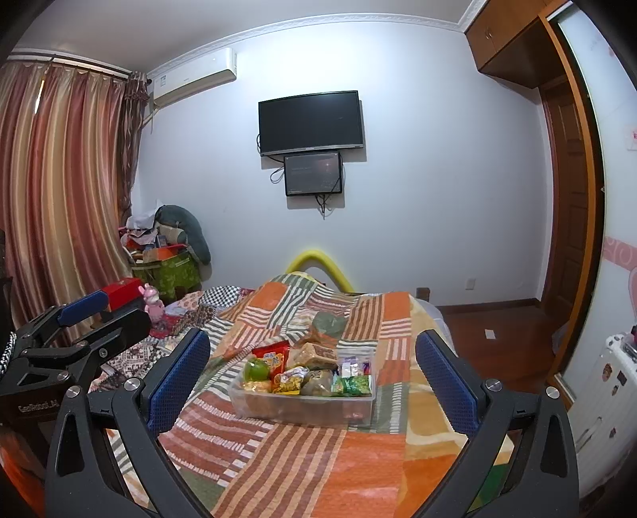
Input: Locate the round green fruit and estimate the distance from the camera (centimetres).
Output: (255,370), 40.9 centimeters
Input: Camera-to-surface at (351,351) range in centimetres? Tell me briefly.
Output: 54.8 centimeters from the camera.
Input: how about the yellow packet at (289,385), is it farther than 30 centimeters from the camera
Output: Yes.
